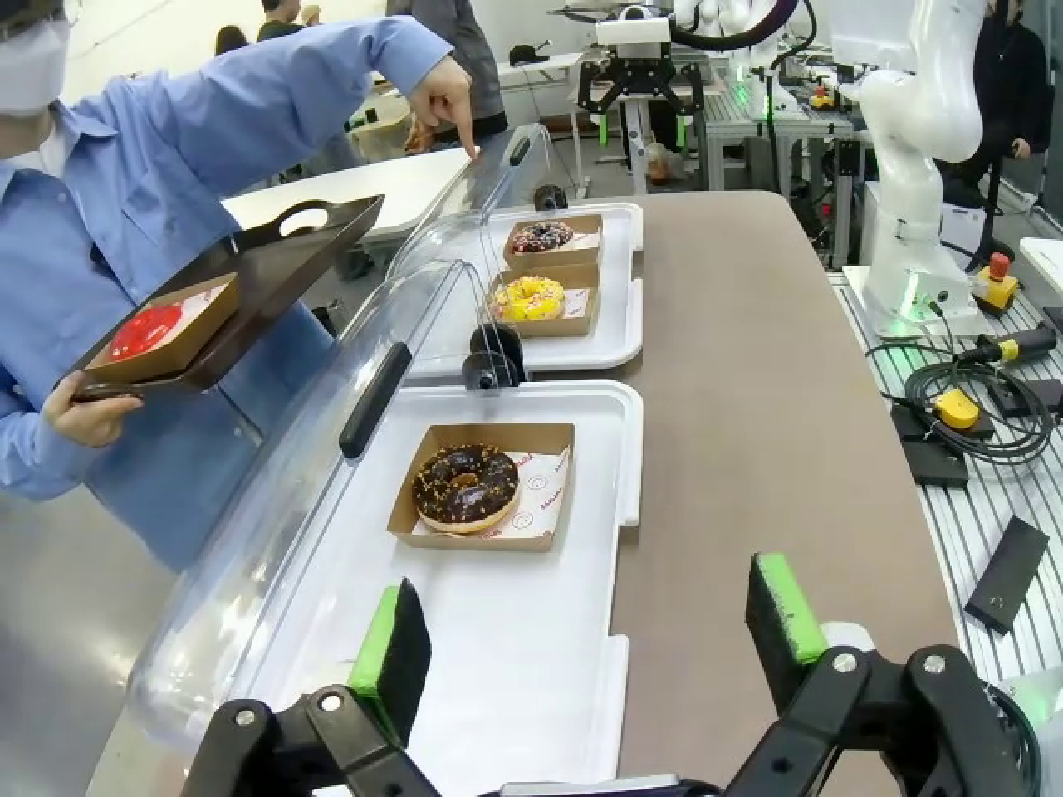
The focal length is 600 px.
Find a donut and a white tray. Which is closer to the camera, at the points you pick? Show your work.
Donut: at (467, 488), depth ≈ 50.7 cm
White tray: at (522, 704), depth ≈ 37.3 cm
Comparison: 37.3 < 50.7
Closer: white tray
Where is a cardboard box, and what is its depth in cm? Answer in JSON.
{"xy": [537, 439], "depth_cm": 55.3}
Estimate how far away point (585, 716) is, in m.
0.36
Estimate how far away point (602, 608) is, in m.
0.42
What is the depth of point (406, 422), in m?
0.61
